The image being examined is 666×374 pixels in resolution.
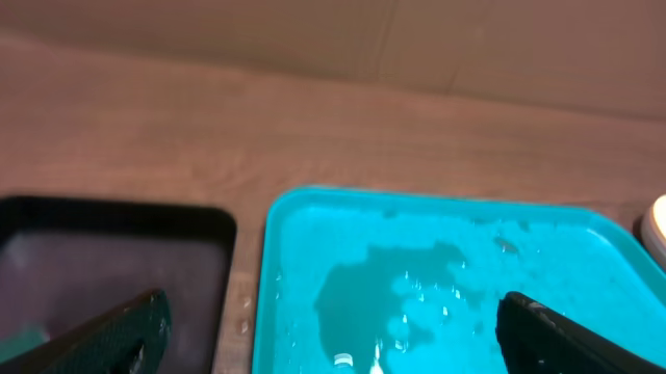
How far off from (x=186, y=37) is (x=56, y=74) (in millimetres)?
181

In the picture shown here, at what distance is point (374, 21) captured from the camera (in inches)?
20.11

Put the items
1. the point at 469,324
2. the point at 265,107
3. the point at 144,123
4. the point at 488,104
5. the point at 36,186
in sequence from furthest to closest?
the point at 488,104 > the point at 265,107 > the point at 144,123 > the point at 36,186 > the point at 469,324

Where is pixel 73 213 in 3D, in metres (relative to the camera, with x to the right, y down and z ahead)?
(-0.208, 0.021, 0.267)

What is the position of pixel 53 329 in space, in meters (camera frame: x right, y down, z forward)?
(-0.191, 0.097, 0.227)

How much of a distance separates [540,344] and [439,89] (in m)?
0.59

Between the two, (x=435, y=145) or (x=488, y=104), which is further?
(x=488, y=104)

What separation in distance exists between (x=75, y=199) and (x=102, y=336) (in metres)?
0.24

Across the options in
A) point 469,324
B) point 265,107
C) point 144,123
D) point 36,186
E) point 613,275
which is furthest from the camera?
point 265,107

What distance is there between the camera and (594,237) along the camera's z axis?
0.39 meters

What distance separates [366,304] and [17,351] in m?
0.23

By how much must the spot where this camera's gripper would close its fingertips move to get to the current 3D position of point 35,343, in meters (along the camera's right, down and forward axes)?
(-0.174, 0.058, 0.101)

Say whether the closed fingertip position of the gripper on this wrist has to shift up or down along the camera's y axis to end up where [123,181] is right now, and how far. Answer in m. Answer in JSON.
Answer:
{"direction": "up", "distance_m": 0.040}

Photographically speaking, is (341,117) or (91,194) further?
(341,117)

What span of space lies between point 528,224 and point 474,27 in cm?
32.4

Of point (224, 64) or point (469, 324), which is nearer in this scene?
point (469, 324)

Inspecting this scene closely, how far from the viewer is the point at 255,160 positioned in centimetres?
39.1

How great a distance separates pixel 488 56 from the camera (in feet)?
1.85

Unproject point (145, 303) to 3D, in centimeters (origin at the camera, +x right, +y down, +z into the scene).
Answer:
(-4.7, 2.9, 8.4)

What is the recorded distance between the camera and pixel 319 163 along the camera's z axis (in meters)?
0.41

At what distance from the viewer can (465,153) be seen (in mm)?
479

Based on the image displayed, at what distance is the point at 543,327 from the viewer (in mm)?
75

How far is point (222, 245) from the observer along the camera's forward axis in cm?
29.6

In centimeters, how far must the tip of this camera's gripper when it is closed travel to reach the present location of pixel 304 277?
20.0

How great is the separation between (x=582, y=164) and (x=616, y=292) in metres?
0.24

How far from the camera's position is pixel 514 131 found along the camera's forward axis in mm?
553

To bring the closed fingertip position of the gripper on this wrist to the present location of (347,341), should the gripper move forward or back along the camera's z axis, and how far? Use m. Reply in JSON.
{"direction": "forward", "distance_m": 0.161}
